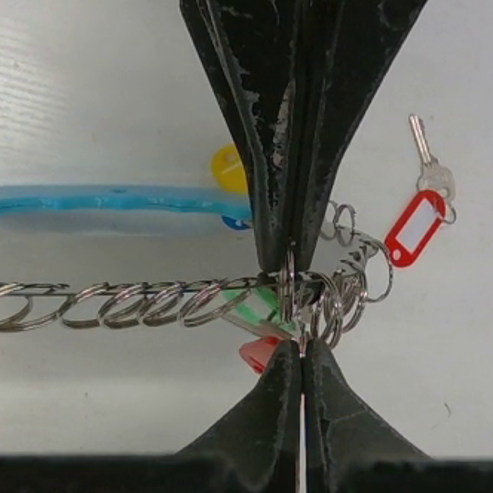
Is the red tag located at (425, 213) more than 11 mm in width? Answer in JSON.
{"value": true}
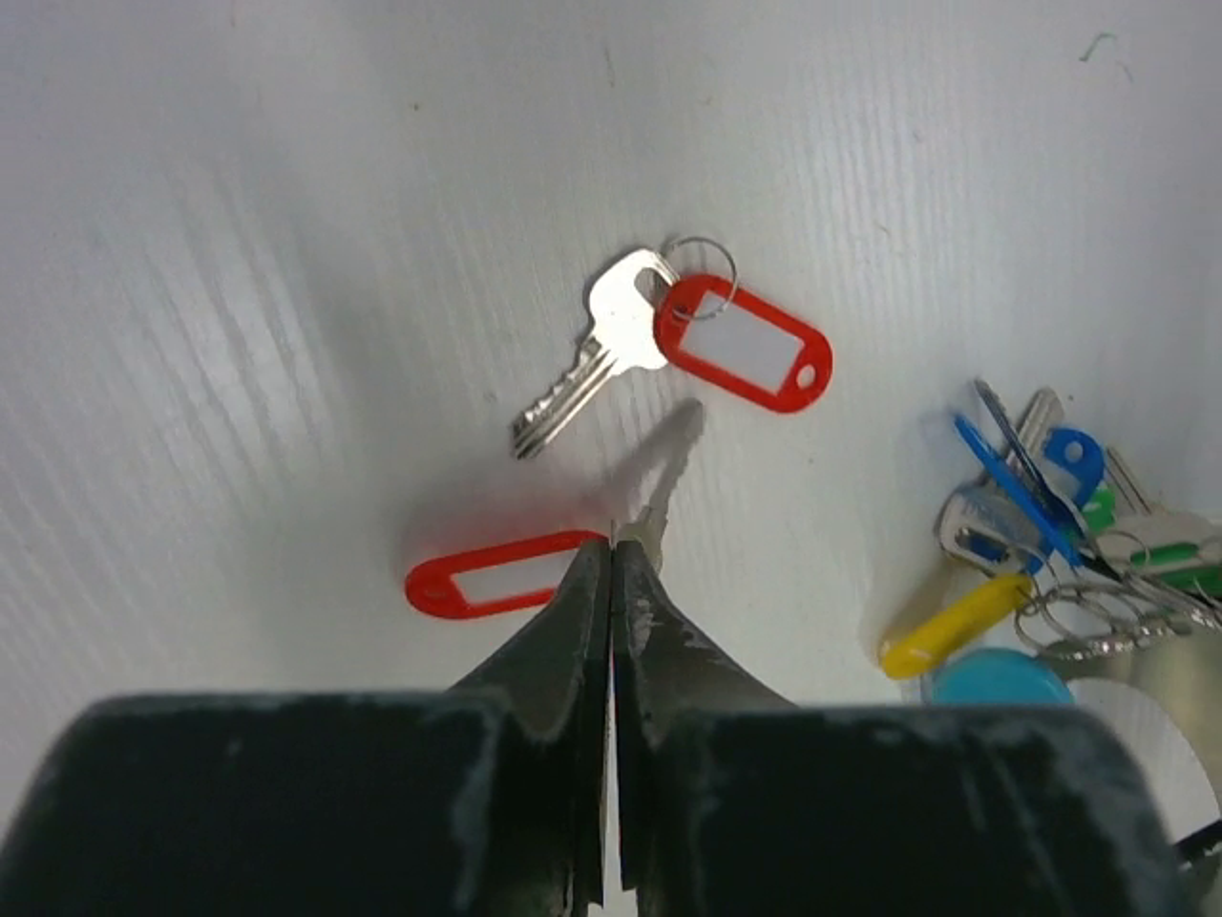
Is the red-tagged key located at (753, 352) more than 10 mm in width? Answer in JSON.
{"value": true}
